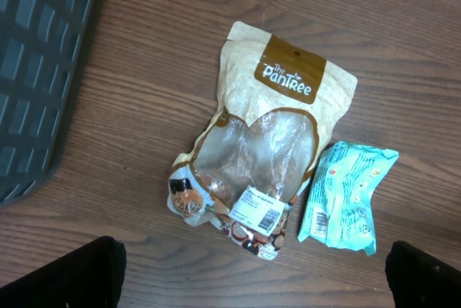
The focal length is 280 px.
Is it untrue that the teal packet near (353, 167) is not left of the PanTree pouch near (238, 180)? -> no
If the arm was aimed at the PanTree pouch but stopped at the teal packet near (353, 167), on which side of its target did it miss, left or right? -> right
